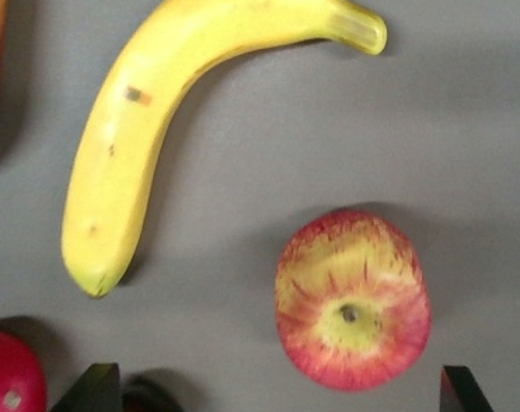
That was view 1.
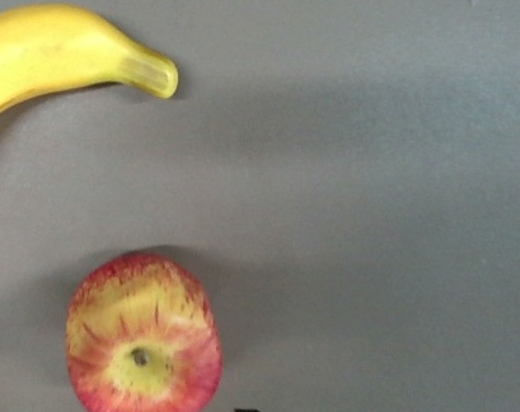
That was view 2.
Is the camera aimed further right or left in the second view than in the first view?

right

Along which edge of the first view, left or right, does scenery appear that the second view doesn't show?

left

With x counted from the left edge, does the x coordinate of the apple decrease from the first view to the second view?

yes

